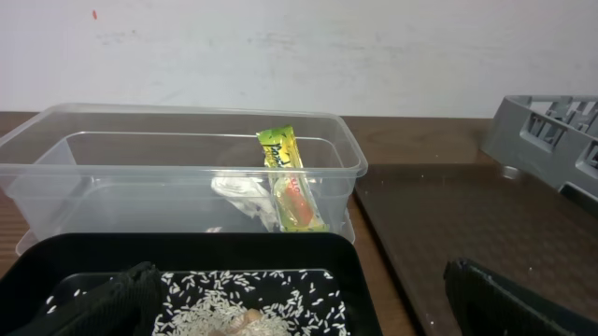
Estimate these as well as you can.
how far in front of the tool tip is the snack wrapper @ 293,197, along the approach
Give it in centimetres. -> 16.6 cm
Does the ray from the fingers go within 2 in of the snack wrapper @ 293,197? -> no
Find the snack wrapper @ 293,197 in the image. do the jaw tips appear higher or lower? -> lower
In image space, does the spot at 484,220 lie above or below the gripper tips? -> above
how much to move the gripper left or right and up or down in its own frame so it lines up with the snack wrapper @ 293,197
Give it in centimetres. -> left: 0.6 cm, down: 7.3 cm
